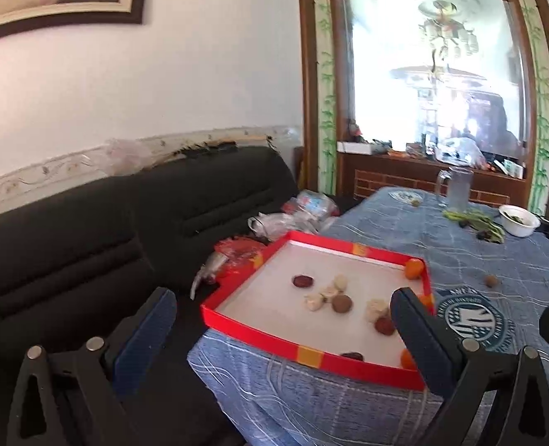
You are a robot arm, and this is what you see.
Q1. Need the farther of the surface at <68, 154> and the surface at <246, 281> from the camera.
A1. The surface at <68, 154>

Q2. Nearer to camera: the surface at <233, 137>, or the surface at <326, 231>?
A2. The surface at <326, 231>

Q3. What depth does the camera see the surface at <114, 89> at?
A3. 816 mm

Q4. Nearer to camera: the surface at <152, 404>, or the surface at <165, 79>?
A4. The surface at <152, 404>

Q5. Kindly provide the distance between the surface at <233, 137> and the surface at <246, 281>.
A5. 1238 mm

